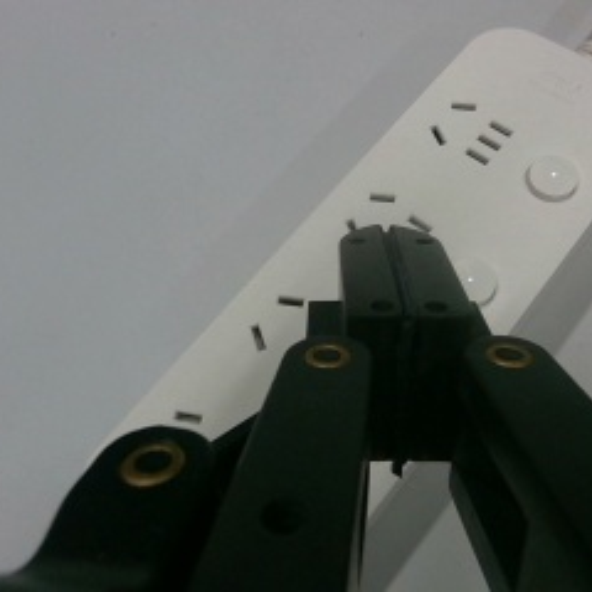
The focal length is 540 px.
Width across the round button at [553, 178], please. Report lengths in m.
About 0.015 meters across.
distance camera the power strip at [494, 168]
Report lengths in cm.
Approximately 16.4 centimeters.
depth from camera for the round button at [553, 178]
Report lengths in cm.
Approximately 15.9 centimeters.
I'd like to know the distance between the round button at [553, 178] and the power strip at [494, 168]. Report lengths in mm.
Somewhere around 18 millimeters.
